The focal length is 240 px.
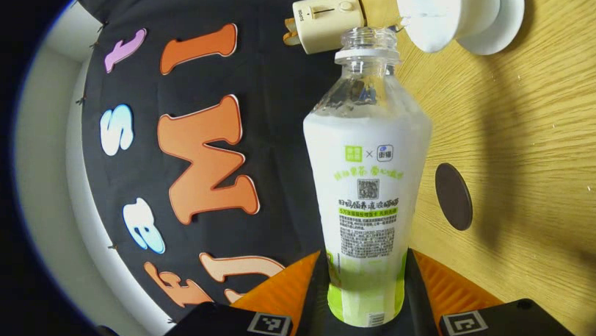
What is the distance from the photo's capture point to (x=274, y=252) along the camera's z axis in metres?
0.63

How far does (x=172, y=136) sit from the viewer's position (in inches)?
26.36

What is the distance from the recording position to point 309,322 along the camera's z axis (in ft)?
0.25

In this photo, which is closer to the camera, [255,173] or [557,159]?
[557,159]

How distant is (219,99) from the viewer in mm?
638

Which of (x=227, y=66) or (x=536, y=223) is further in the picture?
(x=227, y=66)

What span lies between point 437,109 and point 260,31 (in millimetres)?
587

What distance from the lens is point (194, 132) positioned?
65.6cm

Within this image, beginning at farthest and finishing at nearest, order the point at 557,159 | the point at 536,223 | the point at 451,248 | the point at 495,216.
the point at 451,248 > the point at 495,216 > the point at 536,223 > the point at 557,159

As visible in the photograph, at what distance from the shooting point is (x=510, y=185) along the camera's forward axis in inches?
5.31

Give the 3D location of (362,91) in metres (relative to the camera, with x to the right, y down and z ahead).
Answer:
(0.026, -0.036, 0.090)

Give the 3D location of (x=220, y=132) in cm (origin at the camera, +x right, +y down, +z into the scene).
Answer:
(-22.7, -10.8, 64.4)

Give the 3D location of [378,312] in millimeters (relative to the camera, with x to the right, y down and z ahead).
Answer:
(45, 112, 124)

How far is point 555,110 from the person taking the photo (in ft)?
0.23

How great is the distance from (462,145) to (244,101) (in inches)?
22.43

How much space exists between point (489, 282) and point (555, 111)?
240mm

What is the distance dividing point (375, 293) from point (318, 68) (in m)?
0.61

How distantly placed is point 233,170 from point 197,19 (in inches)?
23.99

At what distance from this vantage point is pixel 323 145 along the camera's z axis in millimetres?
91

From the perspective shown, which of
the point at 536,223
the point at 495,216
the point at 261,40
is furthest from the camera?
the point at 261,40

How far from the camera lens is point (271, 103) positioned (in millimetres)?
620

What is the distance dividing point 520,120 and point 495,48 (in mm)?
63

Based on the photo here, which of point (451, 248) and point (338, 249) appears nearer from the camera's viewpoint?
point (338, 249)
